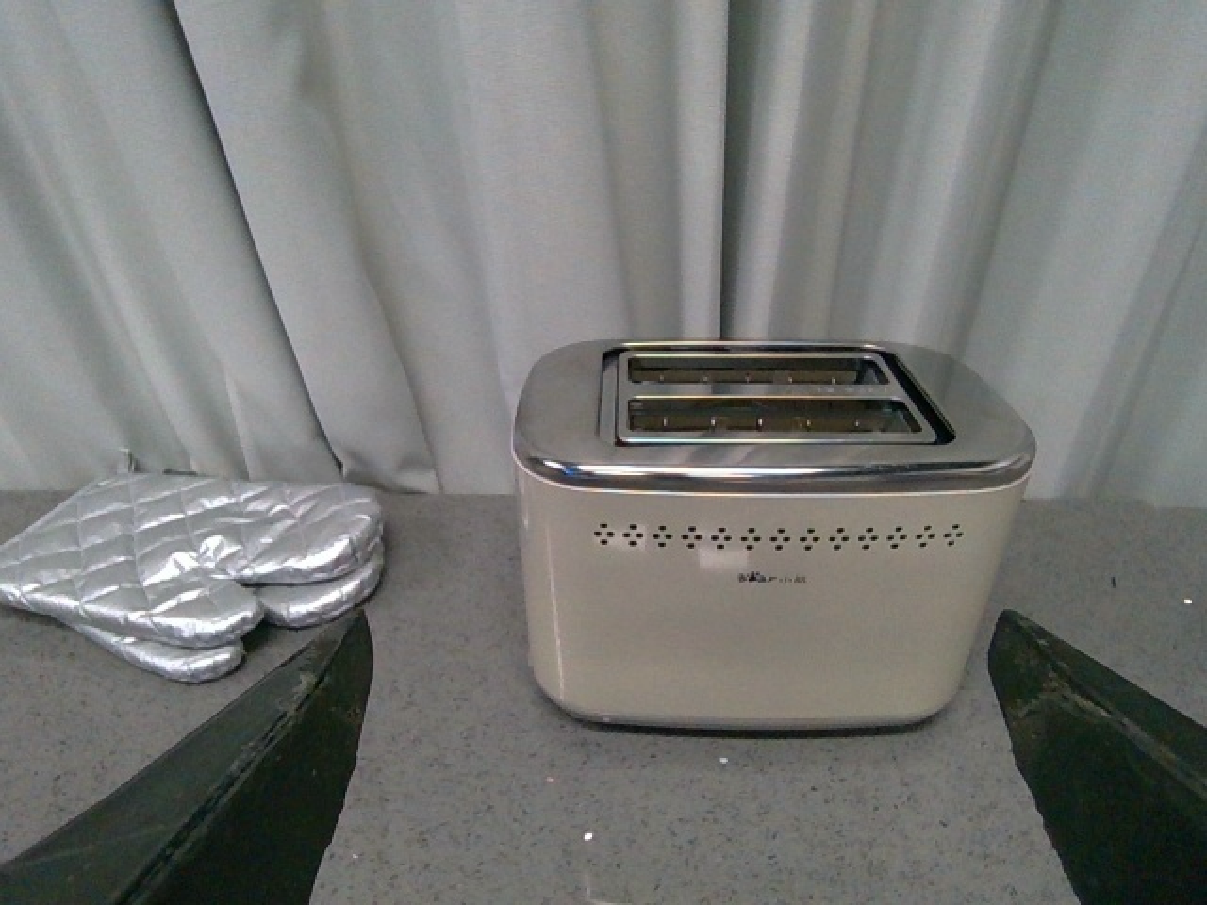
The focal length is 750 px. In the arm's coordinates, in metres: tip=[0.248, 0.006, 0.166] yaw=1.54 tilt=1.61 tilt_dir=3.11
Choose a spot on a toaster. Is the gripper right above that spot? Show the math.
Toaster: at (774, 549)
Spot straight below the gripper: below the image
Error right in the image ≈ 0.066 m
Error up in the image ≈ 0.206 m
Image right, in the arm's axes = (cos(yaw), sin(yaw)) = (cos(1.54), sin(1.54)) = (0.031, 1.000)
Image up, in the arm's axes = (-sin(yaw), cos(yaw)) = (-1.000, 0.031)
Move = error right * image right + error up * image up = 0.066 * (0.031, 1.000) + 0.206 * (-1.000, 0.031) = (-0.204, 0.072) m
Target = tip + move = (0.248, 0.006) + (-0.204, 0.072) = (0.044, 0.078) m
Distance to move = sqrt((-0.204)^2 + 0.072^2) = 0.216 m
Lined up (within 0.02 m)? 0.216 >= 0.02, so no
